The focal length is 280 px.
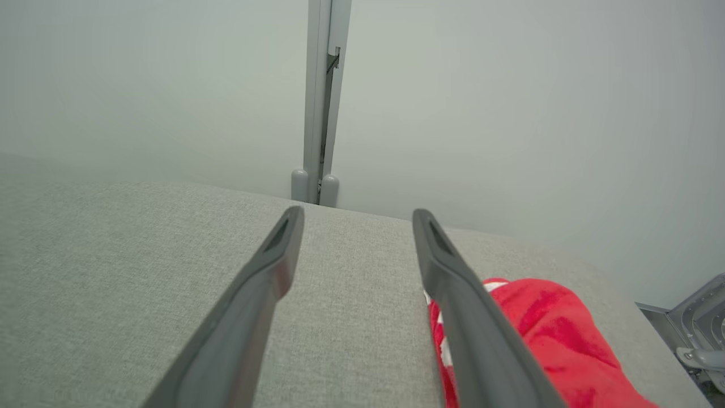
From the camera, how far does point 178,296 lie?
21.4cm

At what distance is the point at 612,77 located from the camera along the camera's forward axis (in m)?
0.442

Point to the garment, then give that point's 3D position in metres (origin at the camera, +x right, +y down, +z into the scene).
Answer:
(544, 329), at (0.139, 0.098, 0.203)

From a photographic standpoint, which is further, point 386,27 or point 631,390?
point 386,27

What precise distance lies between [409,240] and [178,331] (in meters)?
0.233

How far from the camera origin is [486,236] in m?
0.373

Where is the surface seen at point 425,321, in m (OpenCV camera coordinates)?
(0.056, 0.103, 0.234)

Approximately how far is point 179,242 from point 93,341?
0.100 metres

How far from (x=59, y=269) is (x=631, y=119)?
0.811 meters

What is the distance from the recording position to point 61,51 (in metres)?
0.517

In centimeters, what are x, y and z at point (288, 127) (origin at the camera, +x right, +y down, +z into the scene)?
(-14.9, -15.1, 56.7)

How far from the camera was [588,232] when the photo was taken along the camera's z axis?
0.634 m

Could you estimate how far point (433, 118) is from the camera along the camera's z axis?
52.0 cm

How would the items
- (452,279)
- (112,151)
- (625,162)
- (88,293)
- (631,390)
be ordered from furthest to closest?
(112,151), (625,162), (88,293), (631,390), (452,279)

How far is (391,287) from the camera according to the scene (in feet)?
0.845

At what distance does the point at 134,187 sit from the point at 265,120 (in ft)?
0.946

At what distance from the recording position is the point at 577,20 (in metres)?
0.403

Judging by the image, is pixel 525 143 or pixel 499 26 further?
pixel 525 143
